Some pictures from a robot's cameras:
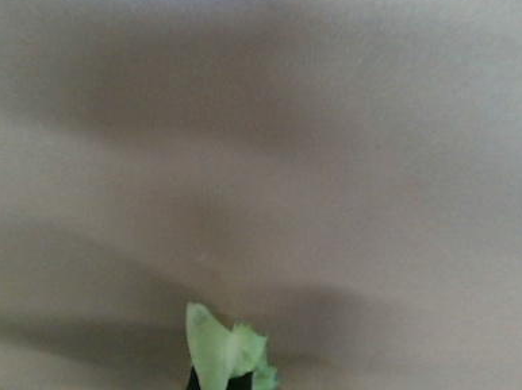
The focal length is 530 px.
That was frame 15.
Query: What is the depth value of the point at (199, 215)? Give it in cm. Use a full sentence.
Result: The range from the camera to the point at (199, 215) is 15.3 centimeters.
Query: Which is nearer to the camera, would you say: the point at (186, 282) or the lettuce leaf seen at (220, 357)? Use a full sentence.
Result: Comparing the point at (186, 282) with the lettuce leaf seen at (220, 357), the nearer to the camera is the lettuce leaf seen at (220, 357).
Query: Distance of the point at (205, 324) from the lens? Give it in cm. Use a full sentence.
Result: In this image, the depth of the point at (205, 324) is roughly 13.7 centimeters.
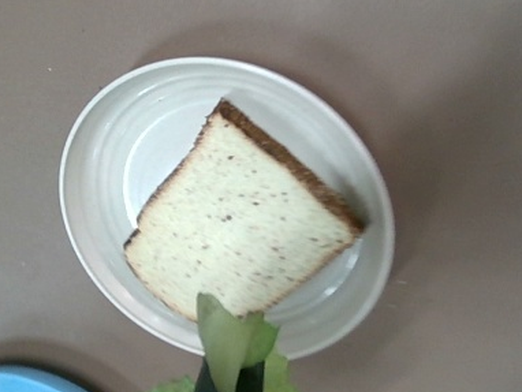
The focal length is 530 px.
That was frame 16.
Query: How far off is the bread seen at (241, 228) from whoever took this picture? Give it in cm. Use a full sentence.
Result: In camera coordinates, the bread seen at (241, 228) has a depth of 31.6 centimeters.
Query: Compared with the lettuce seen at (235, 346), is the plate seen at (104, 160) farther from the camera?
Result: yes
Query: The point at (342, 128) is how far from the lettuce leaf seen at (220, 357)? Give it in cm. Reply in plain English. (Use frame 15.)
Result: Straight-line distance, the lettuce leaf seen at (220, 357) to the point at (342, 128): 7.0 centimeters.
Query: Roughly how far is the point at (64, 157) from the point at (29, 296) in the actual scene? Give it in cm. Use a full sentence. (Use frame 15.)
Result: The point at (64, 157) and the point at (29, 296) sit about 4.8 centimeters from each other.
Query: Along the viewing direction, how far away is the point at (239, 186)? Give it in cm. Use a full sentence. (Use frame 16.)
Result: The distance from the camera to the point at (239, 186) is 30.3 centimeters.
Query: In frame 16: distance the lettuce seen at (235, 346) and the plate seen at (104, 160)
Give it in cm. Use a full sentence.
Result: The vector from the lettuce seen at (235, 346) to the plate seen at (104, 160) has a length of 21.2 centimeters.
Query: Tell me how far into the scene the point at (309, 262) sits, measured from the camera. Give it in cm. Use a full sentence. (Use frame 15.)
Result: Seen from the camera, the point at (309, 262) lies at a depth of 16.1 centimeters.
